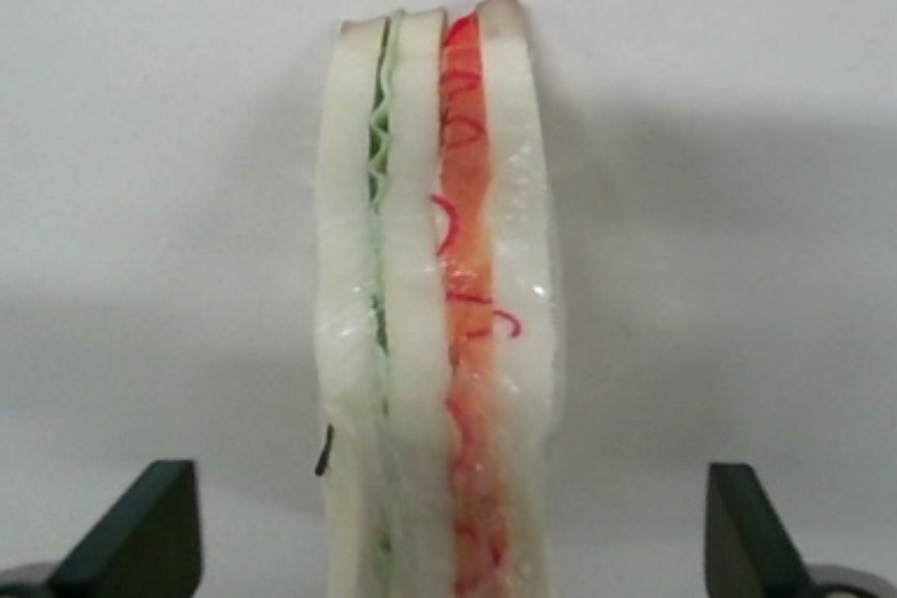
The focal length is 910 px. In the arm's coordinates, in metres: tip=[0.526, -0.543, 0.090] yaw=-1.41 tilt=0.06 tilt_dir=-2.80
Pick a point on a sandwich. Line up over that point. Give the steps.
Sandwich: pixel (440, 363)
Going straight down, the gripper lands at: (465, 425)
Error right in the picture ≈ -0.004 m
Error up in the picture ≈ 0.013 m
Picture right, in the arm's axes = (cos(yaw), sin(yaw)) = (cos(-1.41), sin(-1.41)) = (0.160, -0.987)
Picture up, in the arm's axes = (-sin(yaw), cos(yaw)) = (0.987, 0.160)
Move = error right × picture right + error up × picture up = -0.004 × (0.160, -0.987) + 0.013 × (0.987, 0.160) = (0.012, 0.006) m
New position = tip + move = (0.526, -0.543) + (0.012, 0.006) = (0.538, -0.537) m
Length of the move = √(0.012² + 0.006²) = 0.013 m
Lined up before the move (within 0.02 m)? 0.013 < 0.02, so yes
